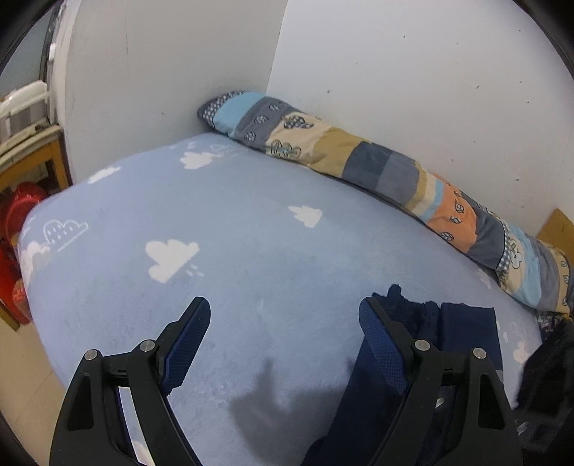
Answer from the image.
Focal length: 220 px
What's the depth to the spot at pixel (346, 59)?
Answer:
31.9 in
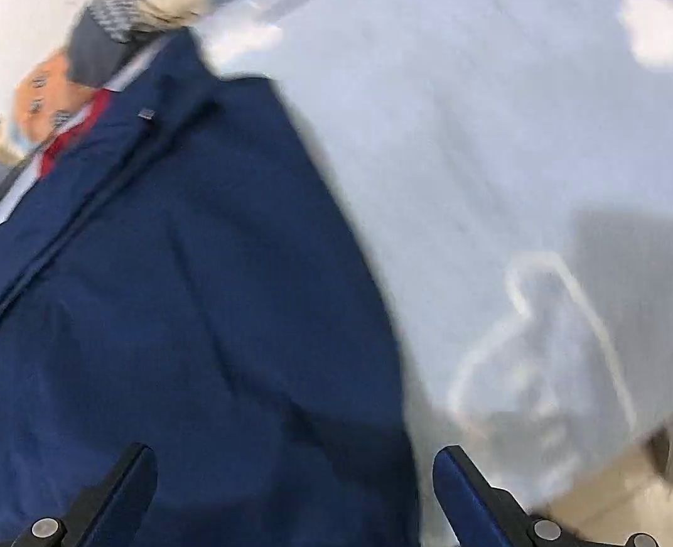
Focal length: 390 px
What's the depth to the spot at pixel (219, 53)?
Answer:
14.4 in
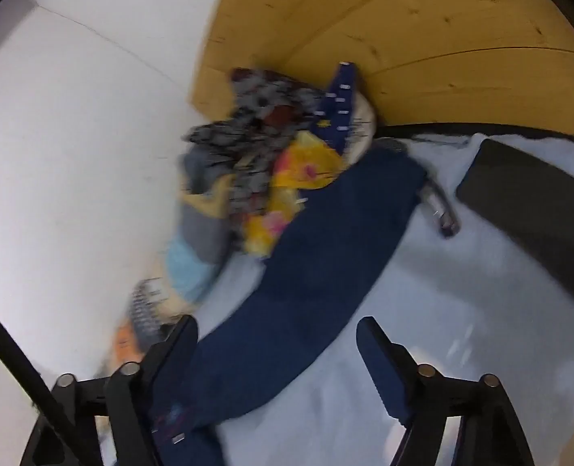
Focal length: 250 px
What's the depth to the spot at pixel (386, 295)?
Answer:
8.5 in
